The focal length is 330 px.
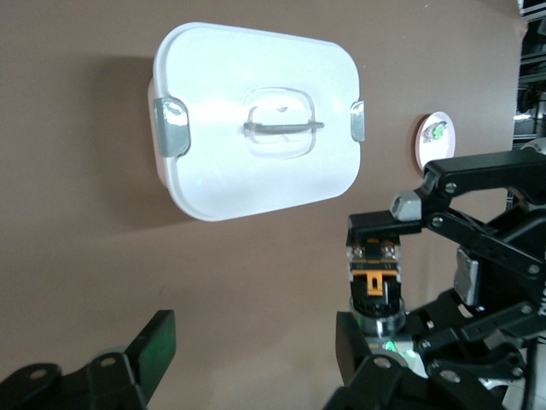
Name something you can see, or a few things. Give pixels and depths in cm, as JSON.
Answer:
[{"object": "orange switch", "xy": [375, 286], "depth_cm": 27.1}]

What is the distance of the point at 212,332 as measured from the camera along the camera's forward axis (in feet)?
2.02

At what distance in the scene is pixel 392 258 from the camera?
26.6 cm

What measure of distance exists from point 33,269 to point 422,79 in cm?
93.1

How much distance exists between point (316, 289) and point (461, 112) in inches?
28.21

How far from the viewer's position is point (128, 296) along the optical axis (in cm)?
52.0

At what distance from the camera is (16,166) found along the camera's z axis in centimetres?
41.9

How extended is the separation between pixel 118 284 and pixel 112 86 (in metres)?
0.29

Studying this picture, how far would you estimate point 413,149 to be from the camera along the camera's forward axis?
0.89 m

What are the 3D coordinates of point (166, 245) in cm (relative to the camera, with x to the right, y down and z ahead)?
(-17.9, 6.1, 54.4)

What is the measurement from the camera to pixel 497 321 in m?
0.26

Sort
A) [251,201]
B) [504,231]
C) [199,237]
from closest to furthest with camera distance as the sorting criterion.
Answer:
1. [504,231]
2. [251,201]
3. [199,237]

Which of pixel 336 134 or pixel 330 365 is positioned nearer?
pixel 336 134

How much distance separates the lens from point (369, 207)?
81.5 centimetres

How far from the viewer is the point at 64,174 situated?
449 millimetres

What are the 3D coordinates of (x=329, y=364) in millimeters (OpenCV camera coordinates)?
(134, 384, 814)

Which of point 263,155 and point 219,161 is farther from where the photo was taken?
point 263,155

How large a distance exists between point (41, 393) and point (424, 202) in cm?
25.4
